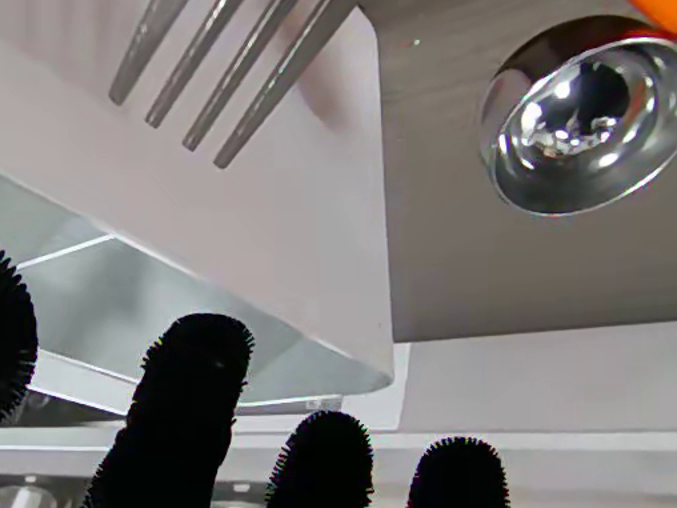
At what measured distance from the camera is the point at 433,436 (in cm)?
41.2

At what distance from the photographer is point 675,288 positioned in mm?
351

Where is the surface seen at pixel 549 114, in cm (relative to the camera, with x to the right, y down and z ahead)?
(3.2, -2.2, 12.2)

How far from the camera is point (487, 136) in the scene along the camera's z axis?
0.124m

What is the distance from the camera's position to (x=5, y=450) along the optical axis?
0.575m

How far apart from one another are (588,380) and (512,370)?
3.9 cm

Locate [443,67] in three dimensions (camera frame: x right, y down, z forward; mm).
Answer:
(27, -51, 212)

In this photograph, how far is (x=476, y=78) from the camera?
0.216 m

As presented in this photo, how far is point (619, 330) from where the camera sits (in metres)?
0.399

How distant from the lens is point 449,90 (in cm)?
22.1

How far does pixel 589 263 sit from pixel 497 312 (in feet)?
0.243

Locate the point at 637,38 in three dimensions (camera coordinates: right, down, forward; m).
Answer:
(0.041, -0.030, 0.114)

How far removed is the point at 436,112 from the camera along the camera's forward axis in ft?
0.759

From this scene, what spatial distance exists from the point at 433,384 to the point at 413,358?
0.077ft

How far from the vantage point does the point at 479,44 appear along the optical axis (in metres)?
0.202

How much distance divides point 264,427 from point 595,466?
19.3cm
